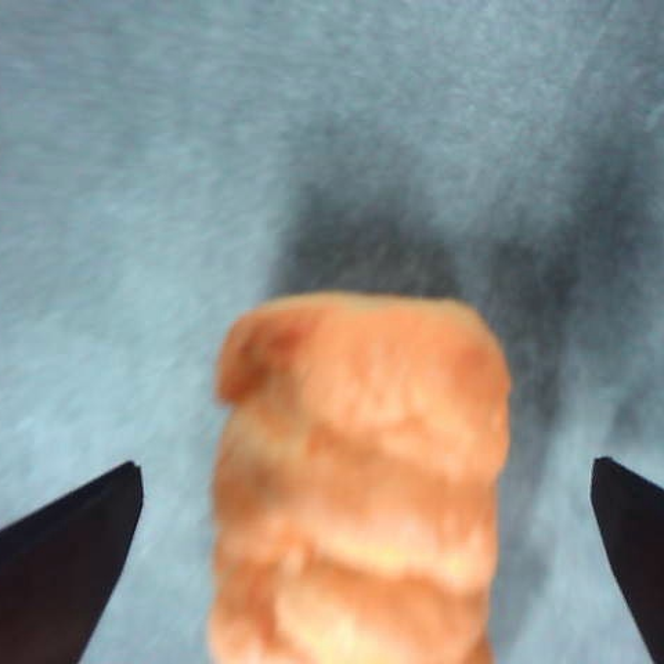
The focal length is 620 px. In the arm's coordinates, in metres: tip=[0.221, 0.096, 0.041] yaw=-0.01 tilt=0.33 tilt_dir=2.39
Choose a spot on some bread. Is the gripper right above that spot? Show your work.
Bread: at (363, 484)
Where the gripper would land: (371, 479)
Offset right in the image ≈ 0.003 m
Offset up in the image ≈ 0.008 m
Image right, in the arm's axes = (cos(yaw), sin(yaw)) = (cos(-0.01), sin(-0.01)) = (1.000, -0.010)
Image up, in the arm's axes = (-sin(yaw), cos(yaw)) = (0.010, 1.000)
Move = offset right · image right + offset up · image up = 0.003 · (1.000, -0.010) + 0.008 · (0.010, 1.000) = (0.003, 0.008) m
Target = tip + move = (0.221, 0.096) + (0.003, 0.008) = (0.224, 0.104) m
Length of the move = √(0.003² + 0.008²) = 0.009 m
Lined up (within 0.02 m)? 0.009 < 0.02, so yes
